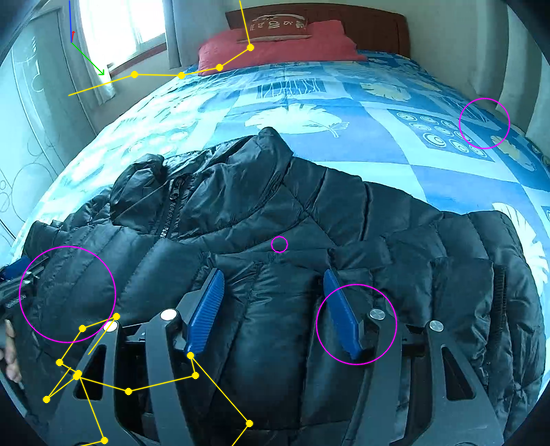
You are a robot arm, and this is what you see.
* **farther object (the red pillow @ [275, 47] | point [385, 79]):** The red pillow @ [275, 47].
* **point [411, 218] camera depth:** 0.134 m.
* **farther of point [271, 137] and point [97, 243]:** Point [271, 137].
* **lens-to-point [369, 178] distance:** 0.190 m.
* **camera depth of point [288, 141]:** 0.249 m.
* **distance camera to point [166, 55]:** 1.045 m.
